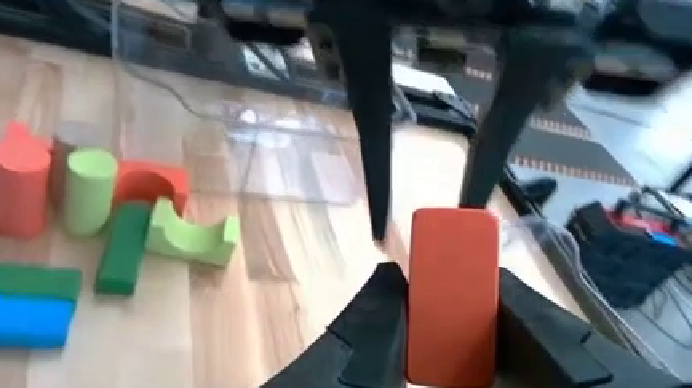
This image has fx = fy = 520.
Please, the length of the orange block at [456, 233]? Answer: It's about 1.2 inches long.
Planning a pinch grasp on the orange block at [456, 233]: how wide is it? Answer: About 0.6 inches across.
